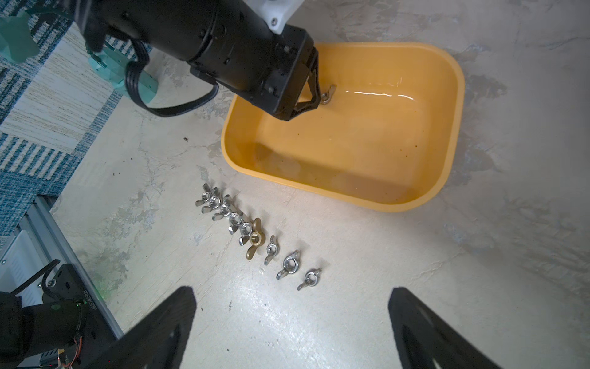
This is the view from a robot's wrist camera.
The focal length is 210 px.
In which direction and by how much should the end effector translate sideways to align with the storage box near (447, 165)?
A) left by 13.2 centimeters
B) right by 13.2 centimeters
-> B)
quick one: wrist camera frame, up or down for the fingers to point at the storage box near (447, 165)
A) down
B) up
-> B)
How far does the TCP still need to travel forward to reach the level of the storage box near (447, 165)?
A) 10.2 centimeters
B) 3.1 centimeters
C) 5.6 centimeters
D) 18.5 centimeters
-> A)
